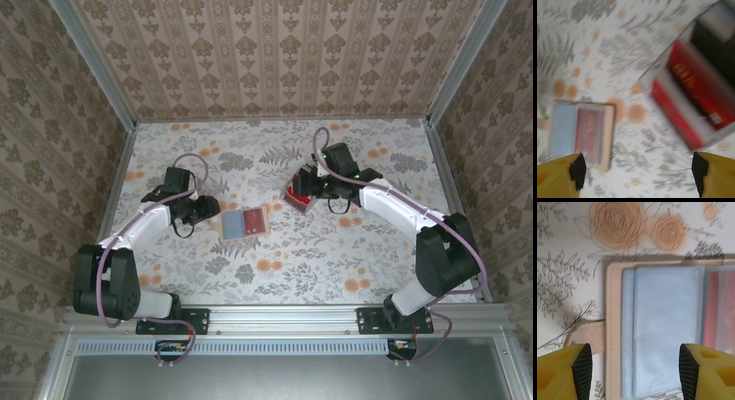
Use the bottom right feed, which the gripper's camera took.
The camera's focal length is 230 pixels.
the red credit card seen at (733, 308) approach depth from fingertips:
0.09 metres
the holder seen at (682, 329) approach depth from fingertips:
0.07 metres
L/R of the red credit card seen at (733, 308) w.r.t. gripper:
right
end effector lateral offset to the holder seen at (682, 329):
right by 0.04 metres
